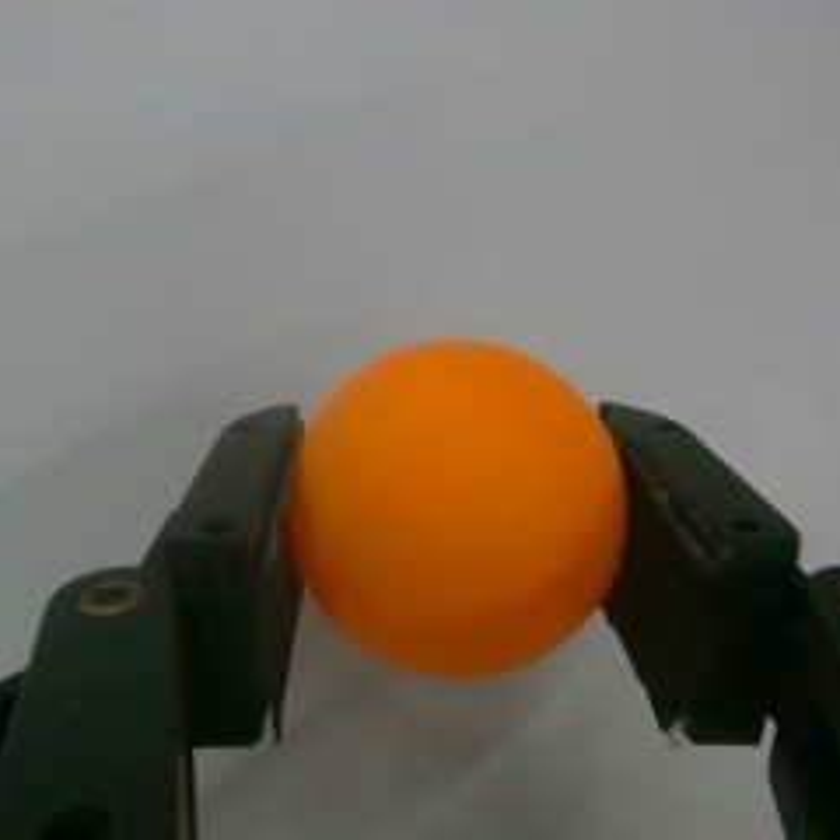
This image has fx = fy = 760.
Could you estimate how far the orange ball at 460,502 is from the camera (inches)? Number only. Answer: 2.7
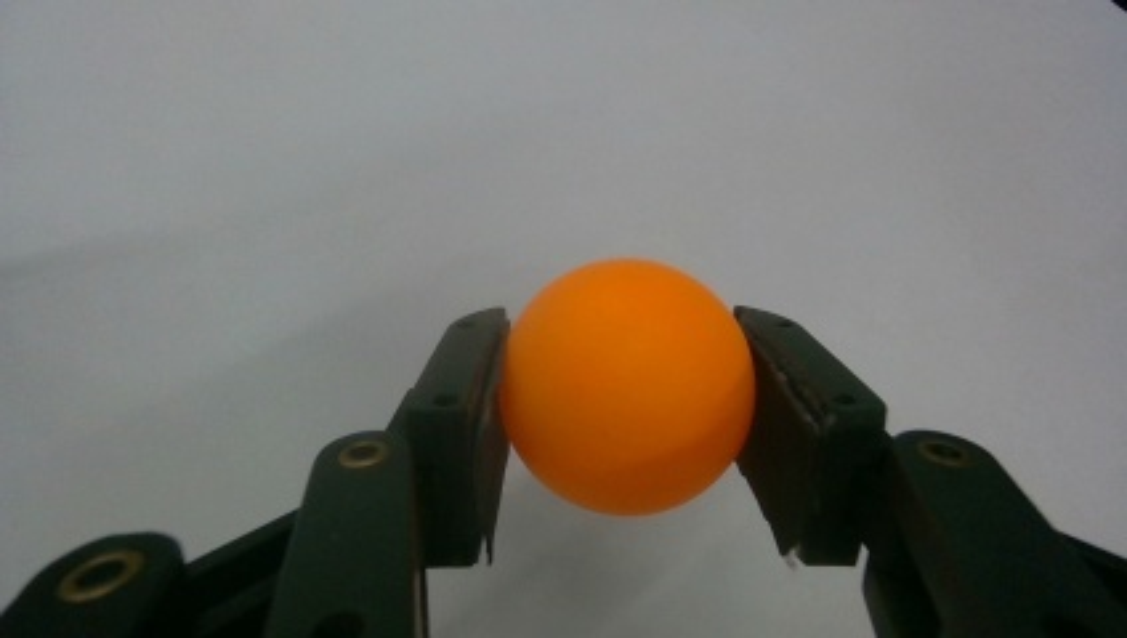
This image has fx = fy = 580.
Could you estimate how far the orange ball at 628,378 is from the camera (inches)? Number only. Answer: 2.7
